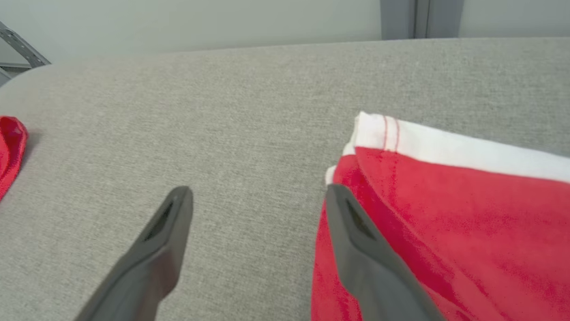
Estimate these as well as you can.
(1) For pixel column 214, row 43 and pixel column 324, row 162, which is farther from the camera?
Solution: Pixel column 214, row 43.
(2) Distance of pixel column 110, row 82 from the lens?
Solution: 328mm.
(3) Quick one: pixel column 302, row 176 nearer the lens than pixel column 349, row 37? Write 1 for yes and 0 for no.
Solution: 1
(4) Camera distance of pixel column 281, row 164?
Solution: 216mm.
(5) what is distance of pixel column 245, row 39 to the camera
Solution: 659mm.
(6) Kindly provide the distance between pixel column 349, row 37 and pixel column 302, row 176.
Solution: 456mm.
